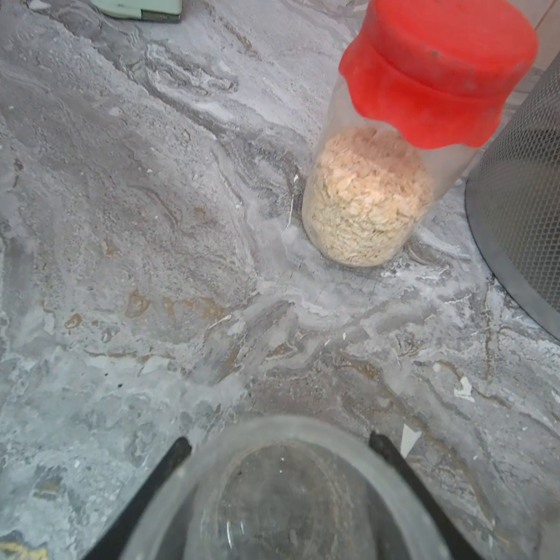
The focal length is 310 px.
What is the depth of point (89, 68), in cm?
28.1
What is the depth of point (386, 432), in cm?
17.0
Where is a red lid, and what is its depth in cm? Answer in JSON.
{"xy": [437, 59], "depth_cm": 10.5}
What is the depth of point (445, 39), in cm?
10.8
